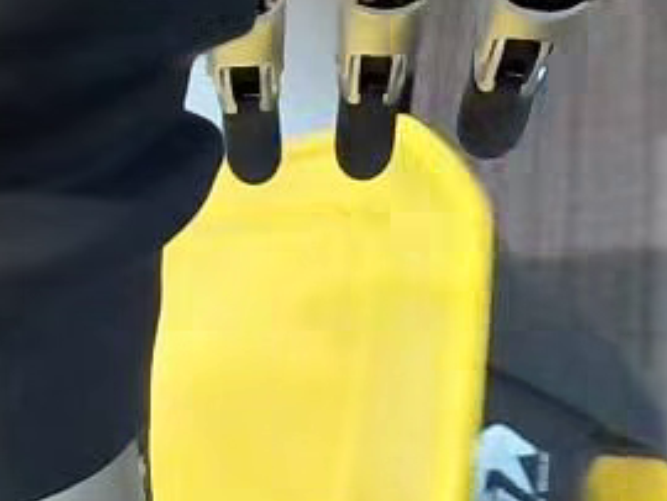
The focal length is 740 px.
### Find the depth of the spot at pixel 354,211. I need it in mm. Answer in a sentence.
The spot at pixel 354,211 sits about 374 millimetres away.

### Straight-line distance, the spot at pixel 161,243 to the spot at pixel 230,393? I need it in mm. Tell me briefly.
roughly 329 millimetres

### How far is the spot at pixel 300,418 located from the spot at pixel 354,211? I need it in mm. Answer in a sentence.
The distance is about 106 millimetres.

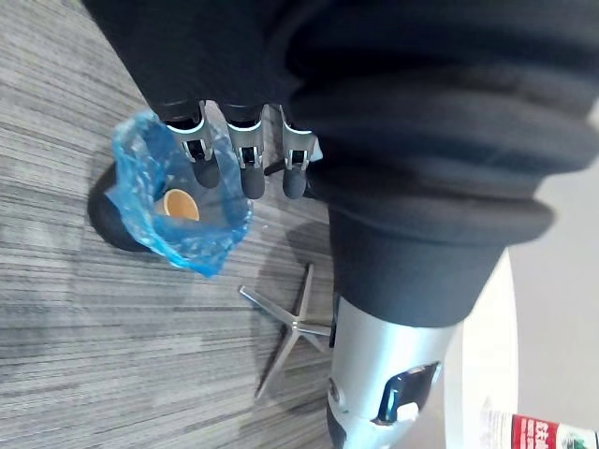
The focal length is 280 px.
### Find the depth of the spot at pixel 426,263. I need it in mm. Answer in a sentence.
The spot at pixel 426,263 sits about 64 millimetres away.

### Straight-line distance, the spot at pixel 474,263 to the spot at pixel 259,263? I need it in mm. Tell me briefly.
roughly 750 millimetres

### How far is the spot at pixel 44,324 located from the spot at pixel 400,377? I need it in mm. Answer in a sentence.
The distance is about 611 millimetres.

